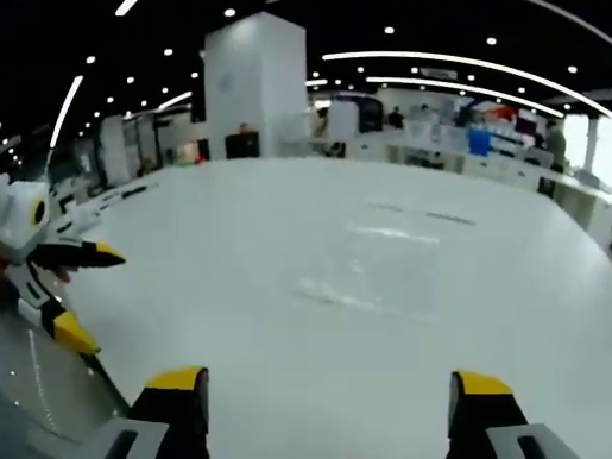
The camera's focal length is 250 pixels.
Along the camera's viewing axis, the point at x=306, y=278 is 12 in out.
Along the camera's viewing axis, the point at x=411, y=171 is 33 in out.
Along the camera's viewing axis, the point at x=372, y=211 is 20 in out.
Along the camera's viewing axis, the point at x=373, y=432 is 5 in out.
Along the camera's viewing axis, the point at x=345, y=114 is 92 in out.
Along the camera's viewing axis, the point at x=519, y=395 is 5 in out.
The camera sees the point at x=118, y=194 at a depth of 32 in.
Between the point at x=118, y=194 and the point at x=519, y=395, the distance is 48 in.
